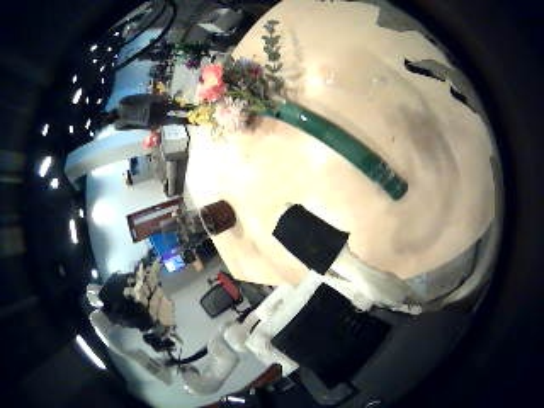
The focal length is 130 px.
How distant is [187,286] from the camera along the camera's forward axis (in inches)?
75.68

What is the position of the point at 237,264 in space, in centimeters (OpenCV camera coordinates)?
(-15.9, 32.4, 61.1)

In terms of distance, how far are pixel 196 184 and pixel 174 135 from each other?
7.996 ft

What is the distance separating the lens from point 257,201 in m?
0.36

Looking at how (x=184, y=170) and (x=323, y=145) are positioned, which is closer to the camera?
(x=323, y=145)

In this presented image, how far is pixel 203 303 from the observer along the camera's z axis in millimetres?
1590

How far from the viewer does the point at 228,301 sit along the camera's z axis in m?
1.69

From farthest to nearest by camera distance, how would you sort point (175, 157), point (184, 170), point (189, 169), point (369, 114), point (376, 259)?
1. point (184, 170)
2. point (175, 157)
3. point (189, 169)
4. point (376, 259)
5. point (369, 114)

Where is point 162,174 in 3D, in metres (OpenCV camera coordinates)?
(-3.139, -0.802, 3.085)

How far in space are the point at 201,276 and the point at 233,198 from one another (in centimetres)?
258.2

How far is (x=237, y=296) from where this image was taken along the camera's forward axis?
161.9cm

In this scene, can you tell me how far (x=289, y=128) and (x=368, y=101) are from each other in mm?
154

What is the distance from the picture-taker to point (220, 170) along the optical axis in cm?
45.2

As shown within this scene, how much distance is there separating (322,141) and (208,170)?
0.49 meters

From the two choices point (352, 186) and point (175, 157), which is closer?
point (352, 186)

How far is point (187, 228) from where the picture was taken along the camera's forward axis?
351 millimetres

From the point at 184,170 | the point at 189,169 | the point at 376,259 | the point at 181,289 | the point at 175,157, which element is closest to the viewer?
the point at 376,259

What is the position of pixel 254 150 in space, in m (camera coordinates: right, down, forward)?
(-0.036, -0.131, 0.316)

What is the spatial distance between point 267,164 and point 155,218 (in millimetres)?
4527

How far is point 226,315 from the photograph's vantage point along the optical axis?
4.984 ft

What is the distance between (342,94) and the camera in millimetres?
153

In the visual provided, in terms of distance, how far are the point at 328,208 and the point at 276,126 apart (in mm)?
203

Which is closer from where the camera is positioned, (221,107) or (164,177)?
(221,107)
